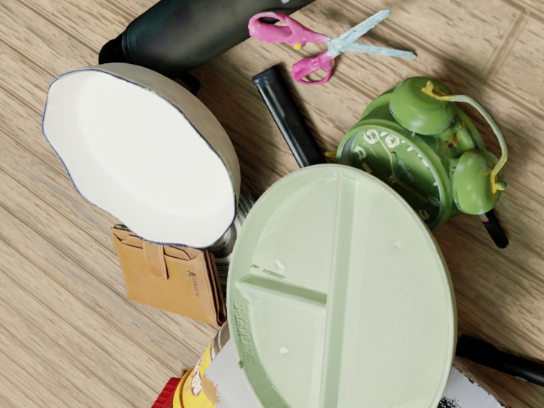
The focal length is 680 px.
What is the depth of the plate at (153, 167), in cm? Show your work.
Edges: (49, 84), (235, 216)
Actual size ≈ 21.3 cm
Apparent size = √((235 - 49)² + (216 - 84)²) = 228 px
Depth = focal length × actual size / apparent size = 680 × 21.3 / 228 = 63.5 cm
